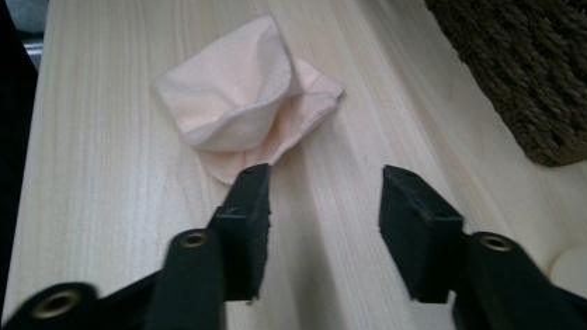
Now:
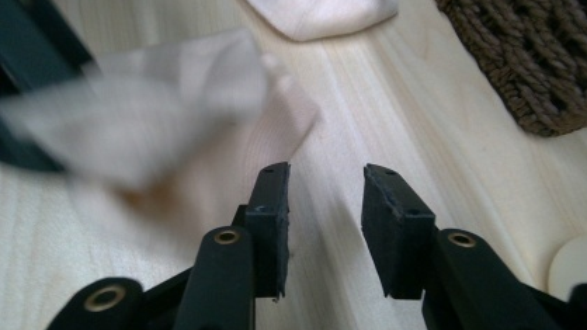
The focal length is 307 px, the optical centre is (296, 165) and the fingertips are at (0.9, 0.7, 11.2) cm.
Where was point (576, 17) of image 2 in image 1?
[567, 76]
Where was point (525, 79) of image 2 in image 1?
[531, 120]
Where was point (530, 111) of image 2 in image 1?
[536, 145]
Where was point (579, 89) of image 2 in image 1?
[573, 130]
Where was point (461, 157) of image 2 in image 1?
[478, 180]
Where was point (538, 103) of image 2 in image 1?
[542, 139]
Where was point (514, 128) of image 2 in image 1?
[524, 159]
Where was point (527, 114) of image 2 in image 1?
[533, 147]
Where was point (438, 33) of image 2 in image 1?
[461, 79]
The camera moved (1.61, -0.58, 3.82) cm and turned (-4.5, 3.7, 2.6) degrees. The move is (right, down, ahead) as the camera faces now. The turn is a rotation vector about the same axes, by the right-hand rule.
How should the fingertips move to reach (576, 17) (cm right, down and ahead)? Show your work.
Match in image 1: (567, 76)
Lens distortion: small
Corrected for the turn = (567, 76) rotated by (4.5, -3.7, -2.6) degrees = (536, 43)
Parallax in x = 536 − 576 = -40 px
Pixels from centre = 536 − 296 = 240 px
Depth = (focal length × move right − pixels from centre × move ahead) ÷ parallax = (307 × 1.61 − 240 × 3.82) ÷ (-40) = (494.27 − 916.8) ÷ (-40) = -422.53 ÷ (-40) = 10.6 cm
Right of the camera = (x − centre x) × depth ÷ focal length = (576 − 296) × 10.6 ÷ 307 = 9.7 cm
Down from the camera = (y − centre y) × depth ÷ focal length = (17 − 165) × 10.6 ÷ 307 = -5.1 cm
Offset = (right, down, depth) − fingertips = (9.7, -5.1, 10.6) − (0.9, 0.7, 11.2) = (8.8, -5.8, -0.6) cm
If I closed now, would that point be between the fingertips? no
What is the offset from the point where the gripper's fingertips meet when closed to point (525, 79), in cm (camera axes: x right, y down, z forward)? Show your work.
Match in image 1: (531, 120)
Lens distortion: small
Corrected for the turn = (531, 120) rotated by (4.5, -3.7, -2.6) degrees = (502, 88)
Parallax in x = 502 − 525 = -23 px
Pixels from centre = 502 − 296 = 206 px
Depth = (focal length × move right − pixels from centre × move ahead) ÷ parallax = (307 × 1.61 − 206 × 3.82) ÷ (-23) = (494.27 − 786.92) ÷ (-23) = -292.65 ÷ (-23) = 12.7 cm
Right of the camera = (x − centre x) × depth ÷ focal length = (525 − 296) × 12.7 ÷ 307 = 9.5 cm
Down from the camera = (y − centre y) × depth ÷ focal length = (79 − 165) × 12.7 ÷ 307 = -3.6 cm
Offset = (right, down, depth) − fingertips = (9.5, -3.6, 12.7) − (0.9, 0.7, 11.2) = (8.6, -4.3, 1.5) cm
If I closed now, would that point be between the fingertips? no
